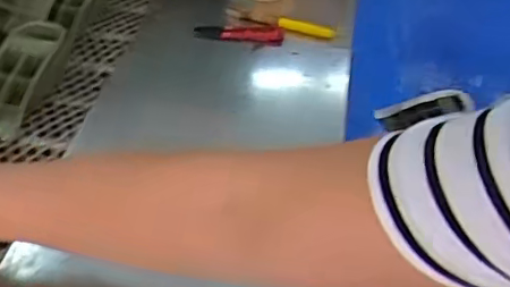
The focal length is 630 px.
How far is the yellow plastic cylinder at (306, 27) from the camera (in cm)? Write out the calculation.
Opposite edges: (277, 21), (335, 35)
Real size across the view ≈ 6.7 cm
Size in the image = √((335 − 277)² + (35 − 21)²) = 60 px
Depth = focal length × real size / size in the image = 630 × 6.7 / 60 = 70.3 cm
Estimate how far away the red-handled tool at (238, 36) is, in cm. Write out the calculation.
Opposite edges: (193, 29), (284, 36)
Real size across the view ≈ 10.1 cm
Size in the image = √((284 − 193)² + (36 − 29)²) = 91 px
Depth = focal length × real size / size in the image = 630 × 10.1 / 91 = 69.9 cm
